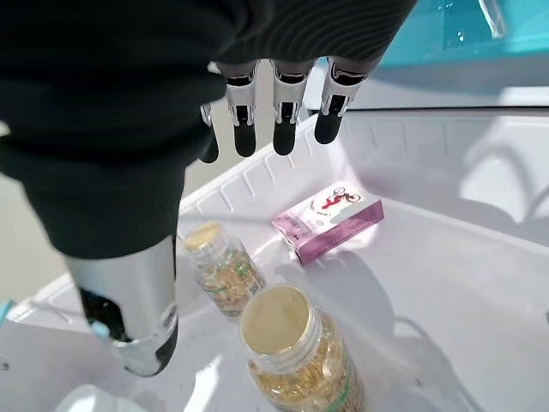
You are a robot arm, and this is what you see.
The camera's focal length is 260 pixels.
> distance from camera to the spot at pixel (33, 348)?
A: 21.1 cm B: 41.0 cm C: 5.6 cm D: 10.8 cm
A
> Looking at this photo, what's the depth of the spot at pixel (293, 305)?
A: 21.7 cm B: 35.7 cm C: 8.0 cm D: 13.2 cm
D
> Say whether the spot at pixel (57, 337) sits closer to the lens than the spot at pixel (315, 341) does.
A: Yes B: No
B
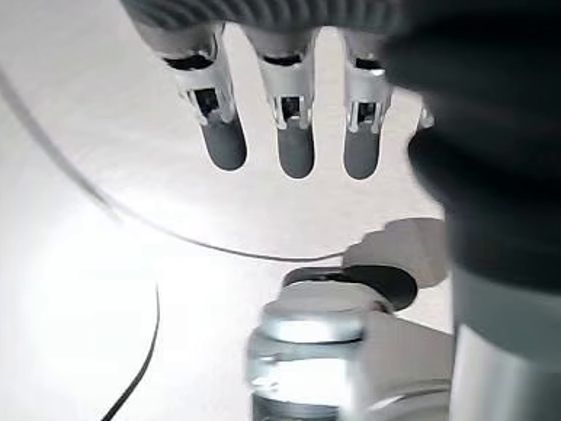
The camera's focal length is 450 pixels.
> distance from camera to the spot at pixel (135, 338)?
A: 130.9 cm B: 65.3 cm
B
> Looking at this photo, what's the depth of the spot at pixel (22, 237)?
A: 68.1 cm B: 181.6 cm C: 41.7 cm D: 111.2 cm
A
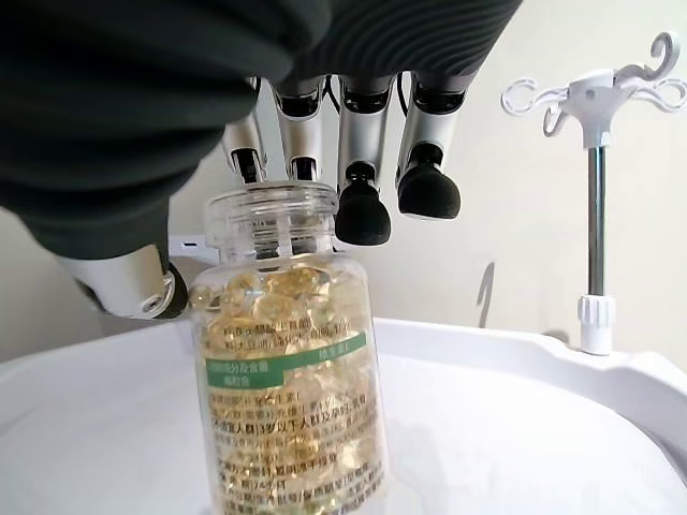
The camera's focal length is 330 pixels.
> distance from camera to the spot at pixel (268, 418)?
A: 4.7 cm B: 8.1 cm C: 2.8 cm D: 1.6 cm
B
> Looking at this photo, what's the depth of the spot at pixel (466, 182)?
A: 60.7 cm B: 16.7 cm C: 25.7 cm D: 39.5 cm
A
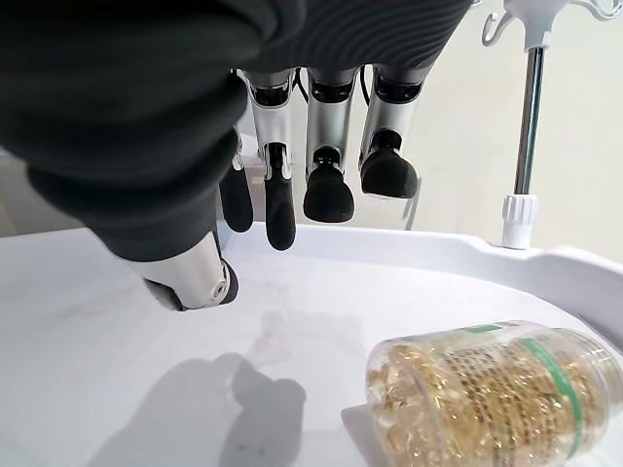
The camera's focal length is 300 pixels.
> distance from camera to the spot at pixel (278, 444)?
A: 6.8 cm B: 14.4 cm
B
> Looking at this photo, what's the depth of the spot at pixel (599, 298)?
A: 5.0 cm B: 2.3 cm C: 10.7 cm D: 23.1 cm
D
